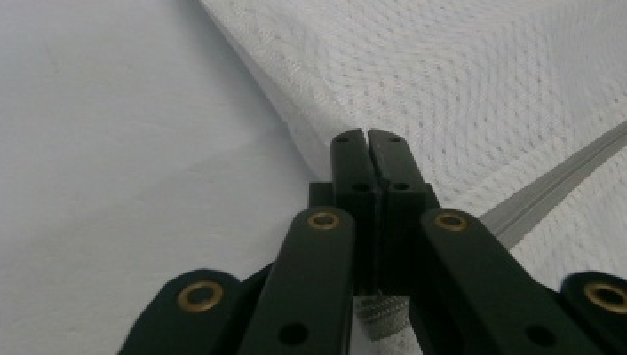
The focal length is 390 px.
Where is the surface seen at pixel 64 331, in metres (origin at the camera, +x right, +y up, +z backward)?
(-0.060, -0.037, -0.097)

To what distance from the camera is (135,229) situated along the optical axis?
0.110m

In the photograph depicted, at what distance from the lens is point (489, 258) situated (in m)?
0.066

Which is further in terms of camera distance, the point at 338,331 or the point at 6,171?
the point at 6,171

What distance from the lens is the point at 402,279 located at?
0.087 meters

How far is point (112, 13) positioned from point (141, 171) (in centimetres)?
5.7

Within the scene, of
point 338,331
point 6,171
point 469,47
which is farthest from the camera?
point 469,47

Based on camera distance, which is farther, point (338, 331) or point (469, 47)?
point (469, 47)

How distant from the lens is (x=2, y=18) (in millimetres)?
120

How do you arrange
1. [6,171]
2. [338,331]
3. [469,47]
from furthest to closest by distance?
[469,47] > [6,171] > [338,331]

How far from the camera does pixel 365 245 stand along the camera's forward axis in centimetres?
8.6

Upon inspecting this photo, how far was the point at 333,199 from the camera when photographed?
3.53 inches

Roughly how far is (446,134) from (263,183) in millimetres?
83

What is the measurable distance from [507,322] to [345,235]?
3.1 cm

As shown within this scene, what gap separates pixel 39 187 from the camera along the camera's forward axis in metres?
0.107

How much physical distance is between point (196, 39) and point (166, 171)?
0.050m

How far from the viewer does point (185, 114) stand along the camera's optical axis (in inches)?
4.94

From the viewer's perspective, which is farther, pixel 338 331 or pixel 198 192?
pixel 198 192

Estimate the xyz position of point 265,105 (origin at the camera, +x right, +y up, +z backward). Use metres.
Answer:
(-0.015, 0.022, -0.121)

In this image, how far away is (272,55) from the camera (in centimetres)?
12.9

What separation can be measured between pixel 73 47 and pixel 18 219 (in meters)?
0.055

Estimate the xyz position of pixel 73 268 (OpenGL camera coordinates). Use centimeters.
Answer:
(-6.1, -2.3, -10.2)

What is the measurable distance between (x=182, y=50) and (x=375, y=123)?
0.073 m
